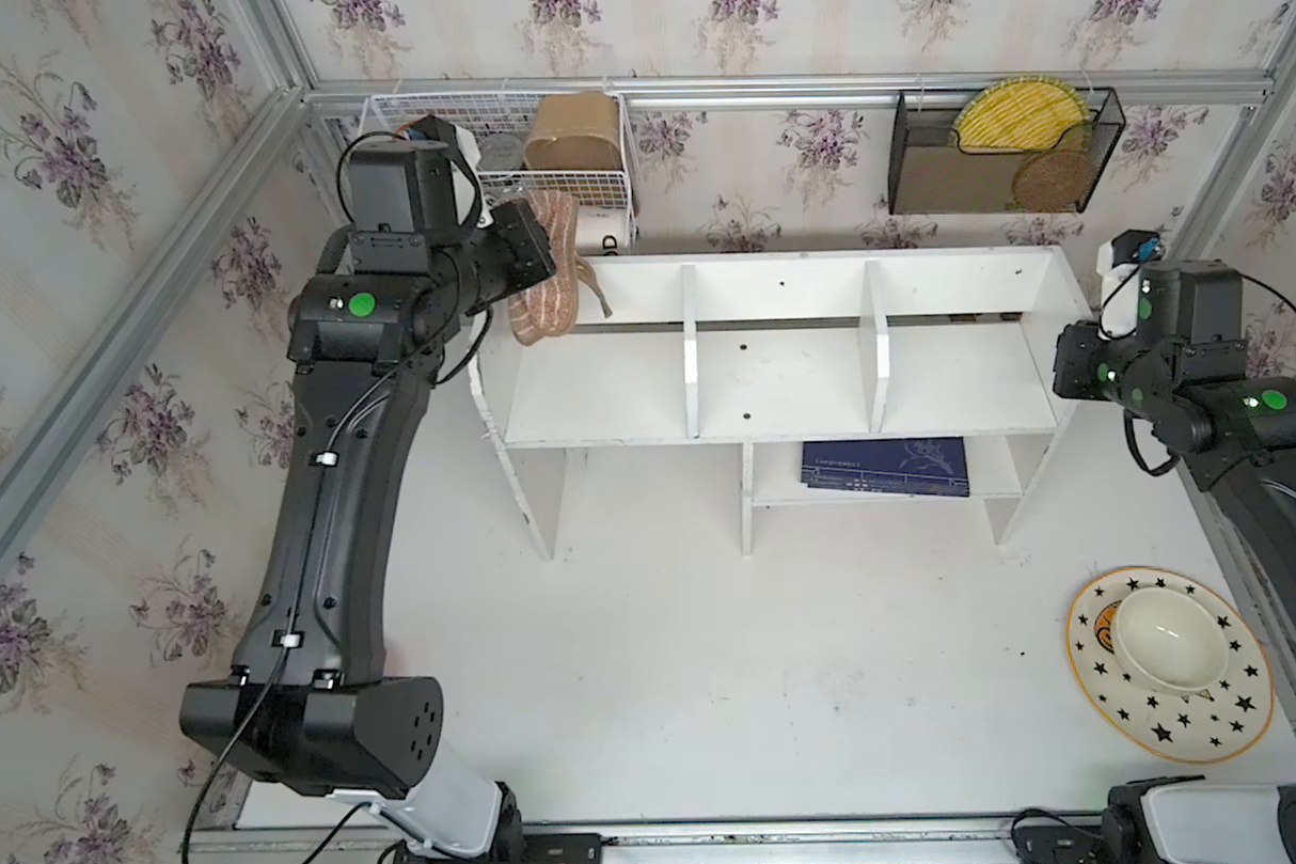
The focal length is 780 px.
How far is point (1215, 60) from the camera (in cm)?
96.8
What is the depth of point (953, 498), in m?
0.883
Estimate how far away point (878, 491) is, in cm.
88.5
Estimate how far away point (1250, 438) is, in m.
0.492
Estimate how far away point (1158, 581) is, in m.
0.929
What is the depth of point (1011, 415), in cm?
79.6
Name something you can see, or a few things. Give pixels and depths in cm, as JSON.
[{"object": "yellow woven mat", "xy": [1028, 113], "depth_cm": 96.4}, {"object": "brown cardboard box", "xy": [574, 130], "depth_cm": 89.0}, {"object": "black mesh basket", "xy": [930, 173], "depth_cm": 97.2}, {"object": "round brown woven coaster", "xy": [1058, 184], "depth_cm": 99.4}]
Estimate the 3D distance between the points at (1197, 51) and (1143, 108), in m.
0.085
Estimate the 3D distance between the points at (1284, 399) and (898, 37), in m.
0.648
